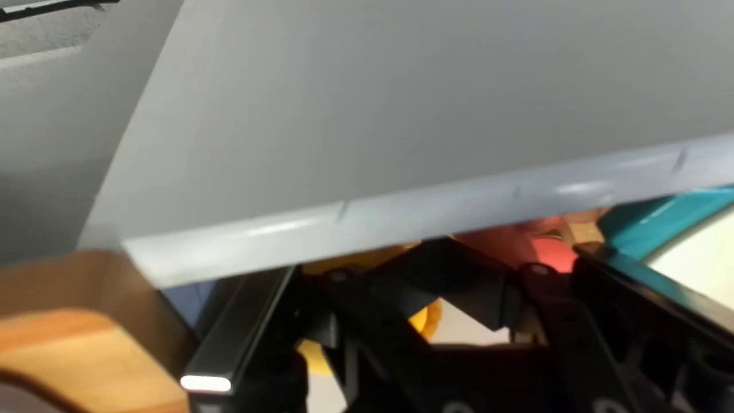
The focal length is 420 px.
* **measured depth of the sink seen at 424,213:** 79mm
* **the spot at pixel 385,125 depth:** 85mm
* **measured depth of the spot at pixel 643,390:** 75mm
* **line length the spot at pixel 139,337 to the spot at pixel 372,215:** 47mm
